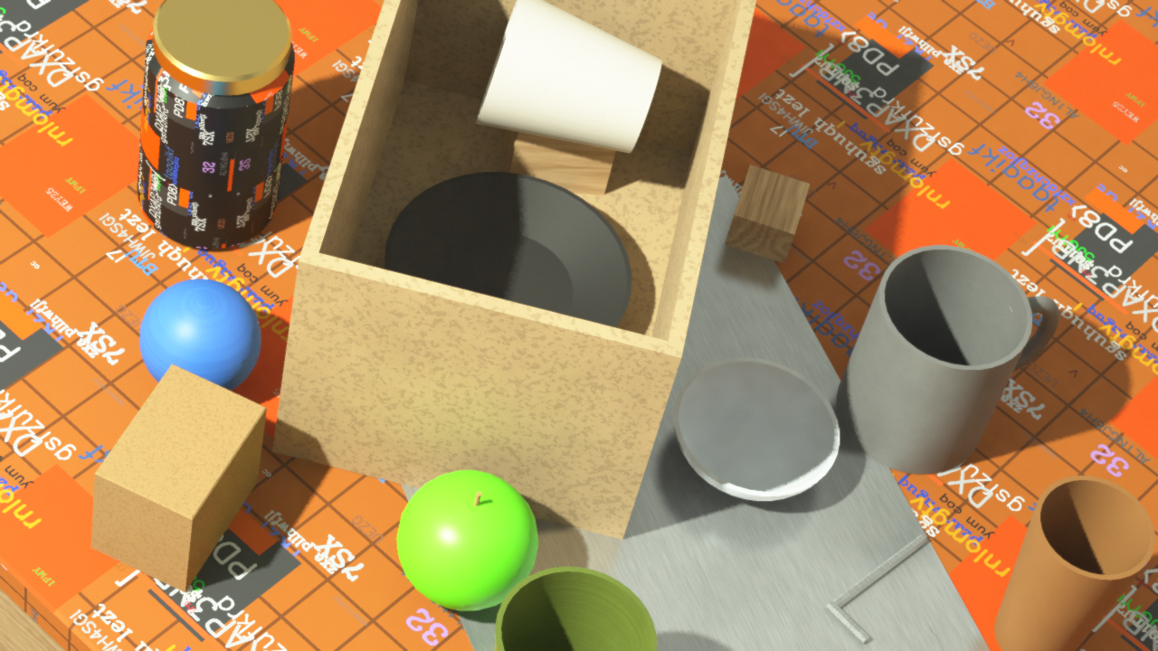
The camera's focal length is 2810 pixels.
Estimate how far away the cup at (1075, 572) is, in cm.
146.8
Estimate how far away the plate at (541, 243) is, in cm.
164.0
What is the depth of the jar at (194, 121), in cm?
157.0
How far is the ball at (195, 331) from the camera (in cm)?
152.0
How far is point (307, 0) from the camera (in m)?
1.765
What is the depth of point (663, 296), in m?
1.621
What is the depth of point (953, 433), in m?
1.588
